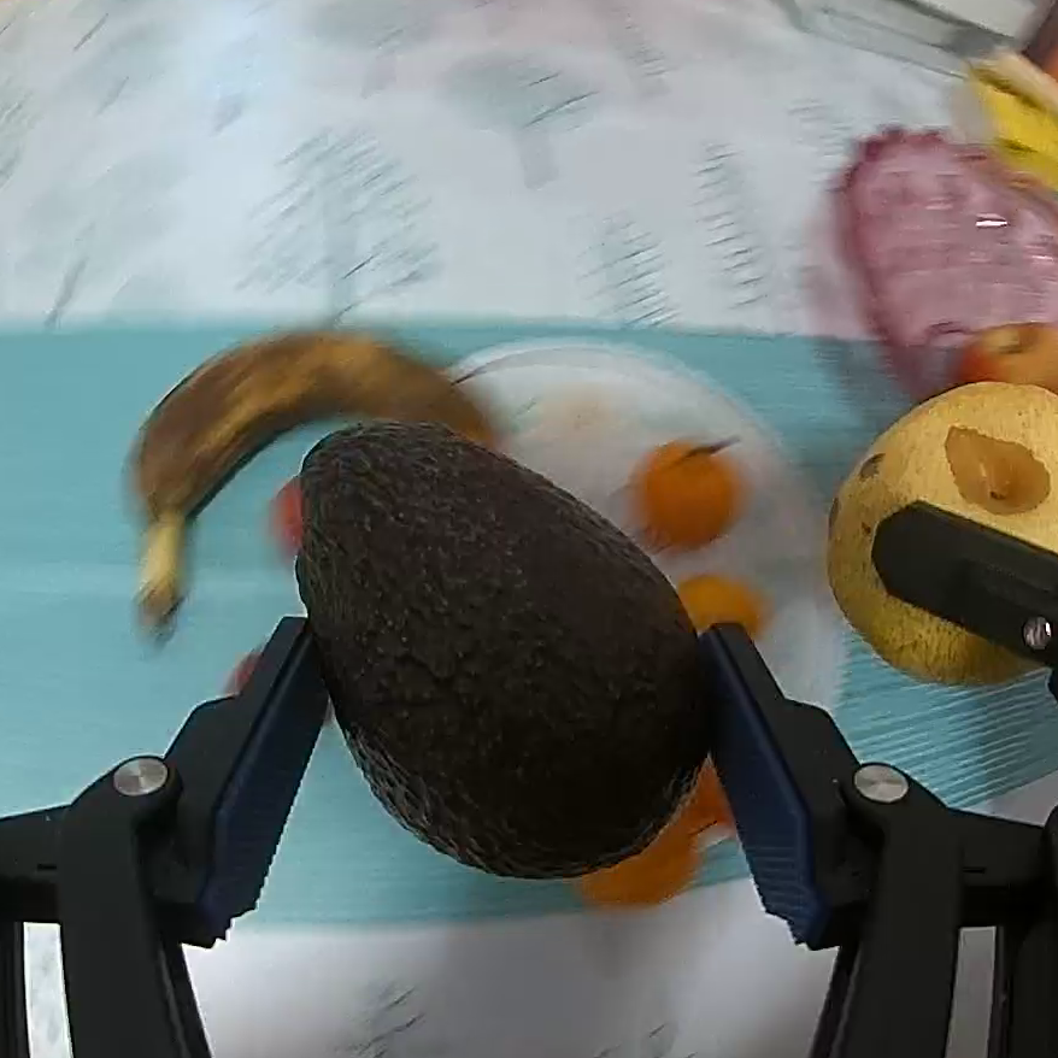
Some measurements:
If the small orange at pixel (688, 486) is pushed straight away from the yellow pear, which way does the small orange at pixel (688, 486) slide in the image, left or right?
left
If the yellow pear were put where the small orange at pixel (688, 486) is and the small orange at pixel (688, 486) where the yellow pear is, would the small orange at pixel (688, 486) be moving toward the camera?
yes
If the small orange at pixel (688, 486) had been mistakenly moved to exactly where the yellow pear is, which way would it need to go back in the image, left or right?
left
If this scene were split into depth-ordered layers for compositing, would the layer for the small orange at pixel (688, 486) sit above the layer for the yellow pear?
no
